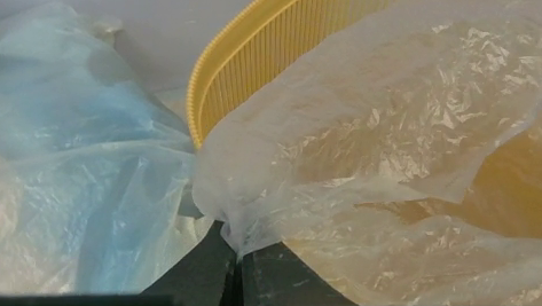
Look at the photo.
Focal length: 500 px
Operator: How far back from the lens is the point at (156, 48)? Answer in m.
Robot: 0.610 m
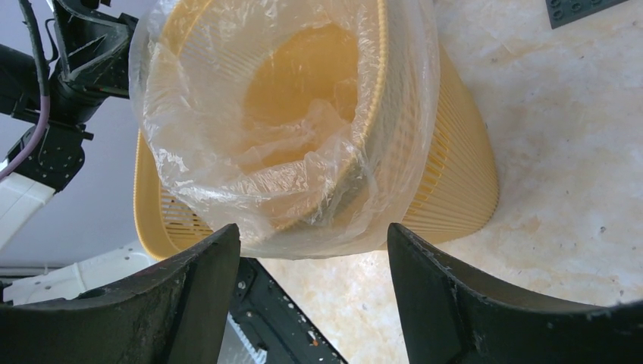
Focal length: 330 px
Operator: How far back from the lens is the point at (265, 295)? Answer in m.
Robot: 0.574 m
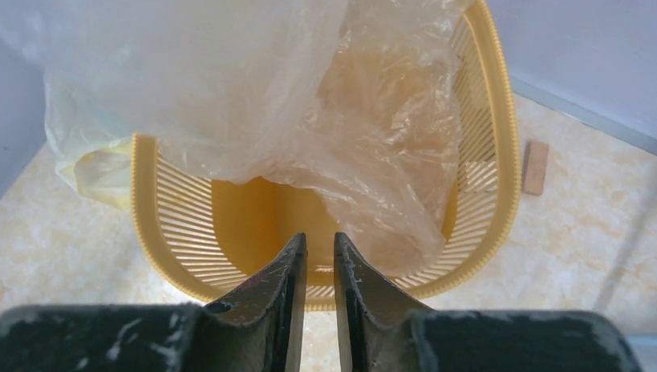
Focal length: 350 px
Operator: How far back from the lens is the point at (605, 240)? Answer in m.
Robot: 0.463 m
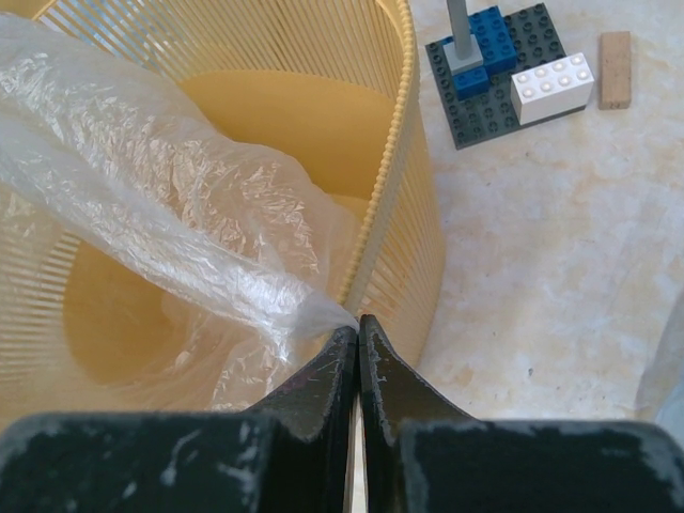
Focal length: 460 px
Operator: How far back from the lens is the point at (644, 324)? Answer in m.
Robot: 0.372 m
